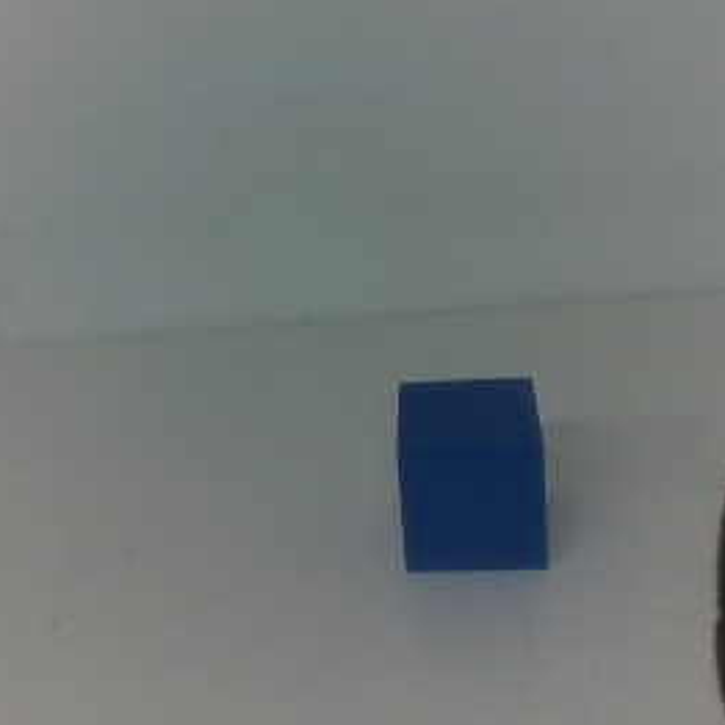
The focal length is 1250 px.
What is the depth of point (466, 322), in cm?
63.4
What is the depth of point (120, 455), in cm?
55.2
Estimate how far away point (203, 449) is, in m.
0.550
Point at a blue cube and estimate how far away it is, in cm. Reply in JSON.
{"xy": [471, 427], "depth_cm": 44.1}
